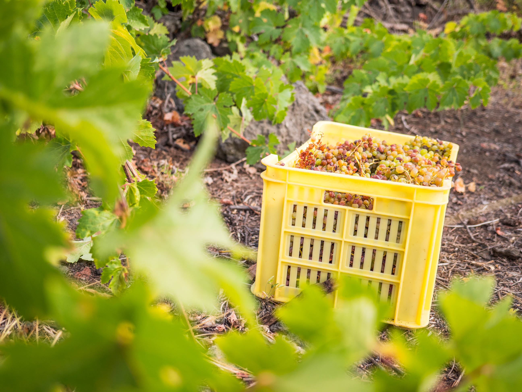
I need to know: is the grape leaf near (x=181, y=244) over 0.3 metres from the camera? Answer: yep
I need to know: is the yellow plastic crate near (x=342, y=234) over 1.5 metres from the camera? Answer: nope
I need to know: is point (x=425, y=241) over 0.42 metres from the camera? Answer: yep
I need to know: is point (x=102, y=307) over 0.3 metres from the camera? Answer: yep
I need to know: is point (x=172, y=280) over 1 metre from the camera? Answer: nope
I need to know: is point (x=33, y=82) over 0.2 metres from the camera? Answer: yep
